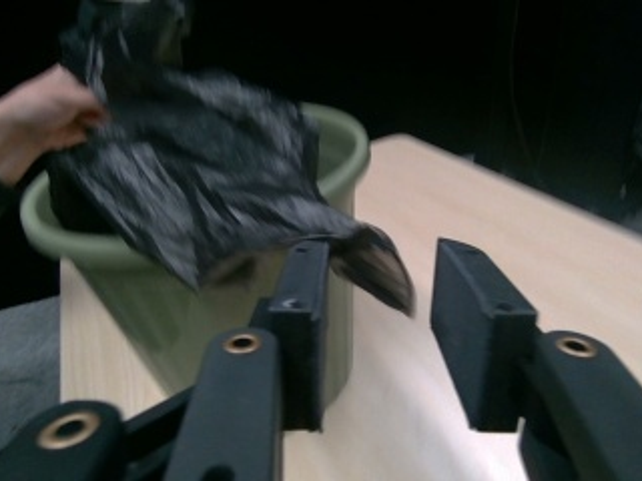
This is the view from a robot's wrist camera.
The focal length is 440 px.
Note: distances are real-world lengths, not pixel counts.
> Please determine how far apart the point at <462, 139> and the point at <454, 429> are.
1.65 m.
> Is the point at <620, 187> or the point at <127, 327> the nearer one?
The point at <127, 327>.
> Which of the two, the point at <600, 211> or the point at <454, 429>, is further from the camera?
The point at <600, 211>.
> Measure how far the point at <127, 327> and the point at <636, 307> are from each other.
0.43 m.
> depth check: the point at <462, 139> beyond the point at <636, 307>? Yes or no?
Yes.
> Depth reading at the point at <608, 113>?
1.45 m.
